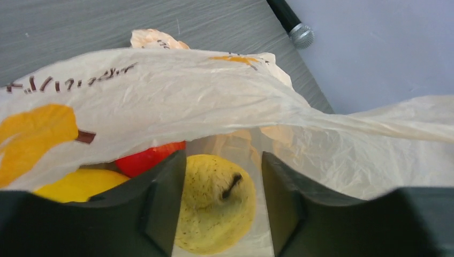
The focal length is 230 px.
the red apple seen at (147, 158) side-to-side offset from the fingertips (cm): left: 7.4
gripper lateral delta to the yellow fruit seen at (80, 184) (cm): left: 13.1
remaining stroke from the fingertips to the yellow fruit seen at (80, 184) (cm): 1.5
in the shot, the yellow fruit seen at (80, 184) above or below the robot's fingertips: below
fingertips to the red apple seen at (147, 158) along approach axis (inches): 1.6
